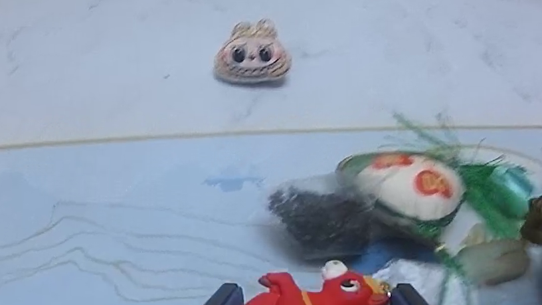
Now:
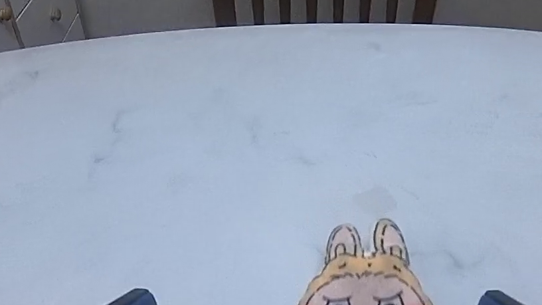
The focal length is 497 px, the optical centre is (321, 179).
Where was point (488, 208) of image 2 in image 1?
[326, 35]
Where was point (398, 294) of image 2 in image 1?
[268, 46]
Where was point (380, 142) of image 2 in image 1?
[264, 4]
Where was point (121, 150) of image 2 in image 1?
[106, 3]
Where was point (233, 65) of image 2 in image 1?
out of view
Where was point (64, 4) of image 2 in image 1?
out of view
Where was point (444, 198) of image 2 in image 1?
[299, 29]
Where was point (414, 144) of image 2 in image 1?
[284, 6]
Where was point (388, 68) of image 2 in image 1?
out of view
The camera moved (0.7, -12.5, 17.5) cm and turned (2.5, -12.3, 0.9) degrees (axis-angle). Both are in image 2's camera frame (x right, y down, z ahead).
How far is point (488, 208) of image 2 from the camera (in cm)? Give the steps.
Same point in image 1: (326, 35)
Lens distortion: too large to triangulate
Depth by eye ≈ 24.8 cm
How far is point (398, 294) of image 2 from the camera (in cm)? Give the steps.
Same point in image 1: (268, 46)
Lens distortion: small
With the camera's turn undone = (268, 46) rotated by (-2.5, 12.3, -0.9) degrees = (373, 69)
Shift in y = 69 − 294 = -225 px
Pixels from centre = 69 − 179 = -110 px
Depth = (focal length × move down − pixels from centre × move ahead) ÷ shift = (497 × (-12.5) − (-110) × 17.5) ÷ (-225) = (-6212.5 − (-1925)) ÷ (-225) = -4287.5 ÷ (-225) = 19.1 cm
